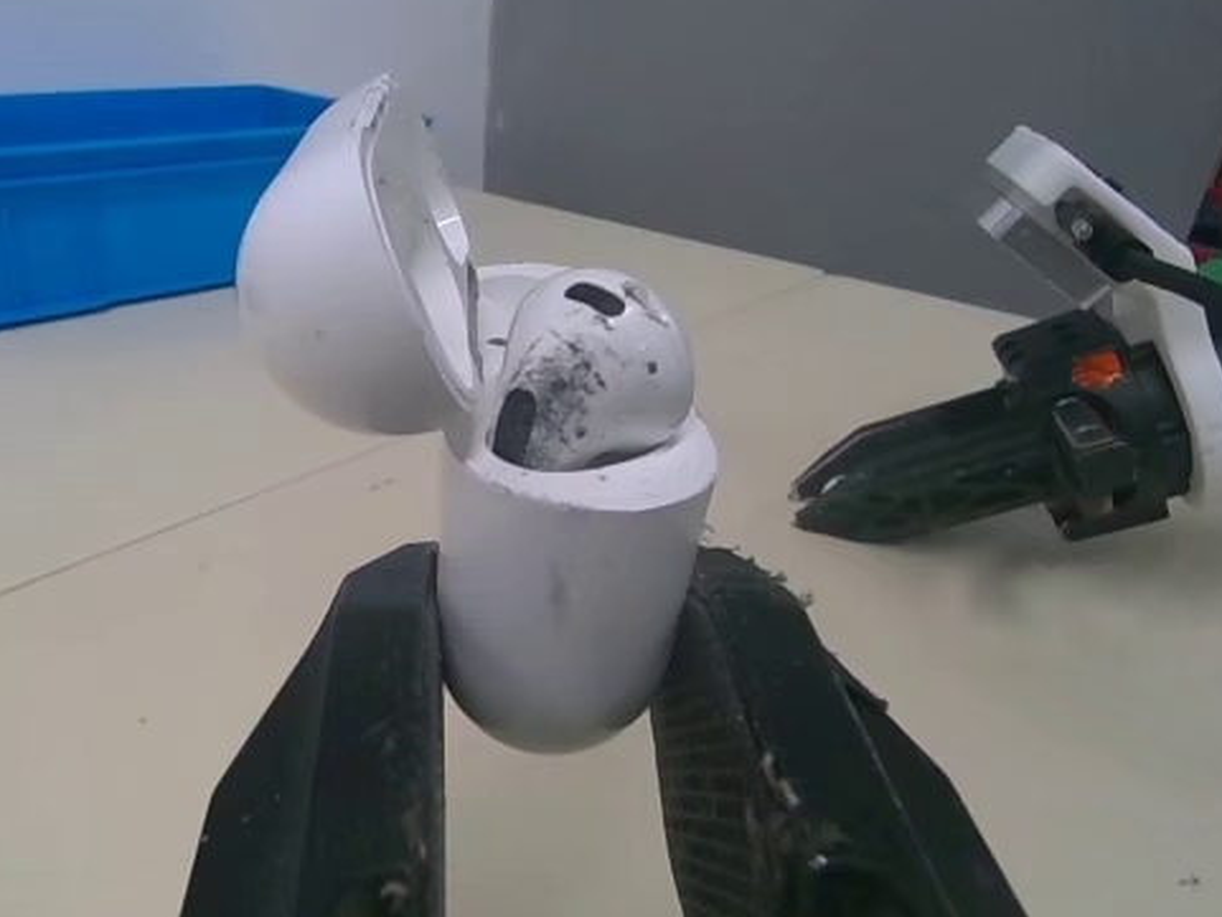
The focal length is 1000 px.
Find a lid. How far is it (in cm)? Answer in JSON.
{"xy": [356, 288], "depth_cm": 6.5}
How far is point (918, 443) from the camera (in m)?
0.302
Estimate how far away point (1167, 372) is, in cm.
26.2
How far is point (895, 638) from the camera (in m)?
0.270
